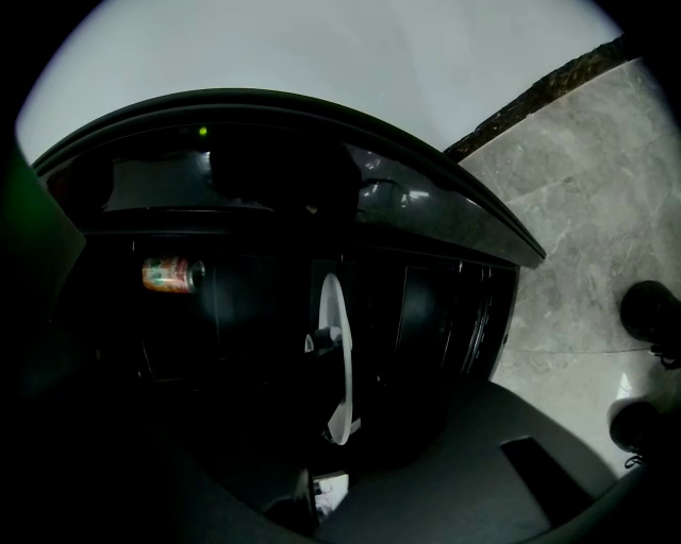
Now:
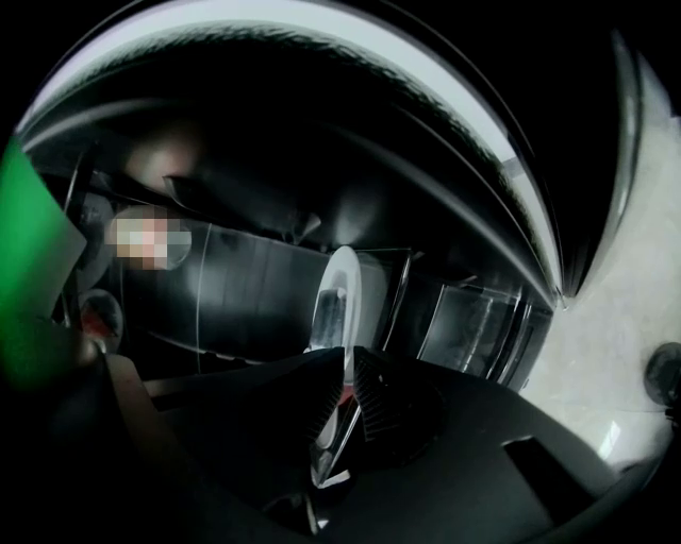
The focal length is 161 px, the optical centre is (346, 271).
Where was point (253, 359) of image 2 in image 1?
[267, 352]
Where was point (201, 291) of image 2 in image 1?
[215, 304]
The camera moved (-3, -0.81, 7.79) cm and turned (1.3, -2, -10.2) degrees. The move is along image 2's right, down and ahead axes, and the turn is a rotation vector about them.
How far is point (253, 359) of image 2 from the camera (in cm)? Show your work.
Match in image 1: (267, 352)
Lens distortion: too large to triangulate
Depth by eye ≈ 28.9 cm
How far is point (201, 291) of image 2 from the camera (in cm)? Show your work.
Match in image 1: (215, 304)
Lens distortion: too large to triangulate
Depth by eye ≈ 24.1 cm
